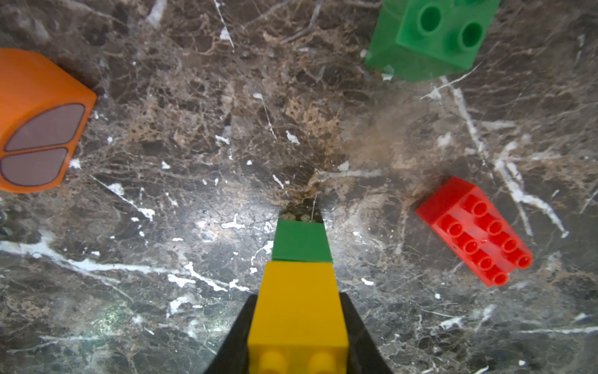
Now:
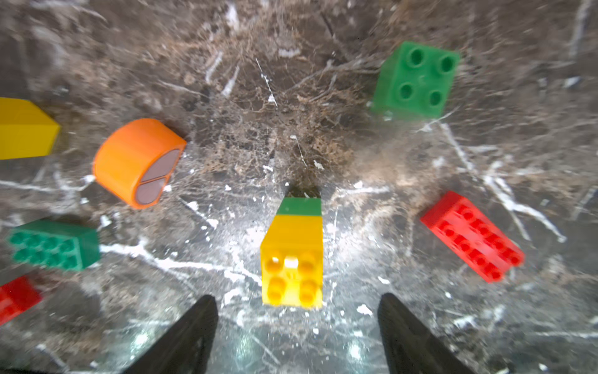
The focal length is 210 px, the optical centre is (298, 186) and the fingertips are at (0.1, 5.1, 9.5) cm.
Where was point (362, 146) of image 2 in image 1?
[352, 114]
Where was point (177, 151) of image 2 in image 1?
[78, 106]
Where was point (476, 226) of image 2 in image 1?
[486, 223]
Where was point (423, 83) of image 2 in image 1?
[454, 9]
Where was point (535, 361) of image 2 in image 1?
[515, 358]
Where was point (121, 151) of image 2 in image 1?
out of view
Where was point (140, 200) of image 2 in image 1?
[13, 180]
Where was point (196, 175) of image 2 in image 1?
[116, 146]
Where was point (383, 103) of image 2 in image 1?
[392, 40]
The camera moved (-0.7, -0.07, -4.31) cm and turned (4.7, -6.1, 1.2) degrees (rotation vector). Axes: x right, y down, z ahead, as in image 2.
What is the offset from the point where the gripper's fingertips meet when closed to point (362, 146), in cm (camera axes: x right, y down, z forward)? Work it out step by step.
Same point in image 1: (352, 114)
Lens distortion: small, but non-square pixels can throw off triangulation
Depth by eye ≈ 16.3 cm
Right of the camera ≈ 5.0 cm
Down from the camera ≈ -2.9 cm
Offset = (right, down, depth) - fingertips = (5.0, -2.9, 16.3) - (0.1, 5.1, 9.5) = (4.9, -8.0, 6.8) cm
Would closing now pinch that exact spot? no
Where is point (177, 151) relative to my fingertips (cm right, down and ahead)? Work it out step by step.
Same point in image 1: (78, 106)
Lens distortion: small
Corrected for the turn = (78, 106) rotated by (-4.7, 6.1, -1.2) degrees = (124, 135)
Parallax in x = 124 - 177 = -53 px
Pixels from centre = 124 - 298 = -174 px
Depth = (focal length * move right - pixels from centre * move ahead) / parallax = (210 * (-0.7) - (-174) * (-4.31)) / (-53) = (-147 - 749.94) / (-53) = -896.94 / (-53) = 16.9 cm
Right of the camera ≈ -9.8 cm
Down from the camera ≈ -2.6 cm
Offset = (right, down, depth) - fingertips = (-9.8, -2.6, 16.9) - (0.1, 5.1, 9.5) = (-9.9, -7.7, 7.4) cm
Would closing now pinch that exact spot? no
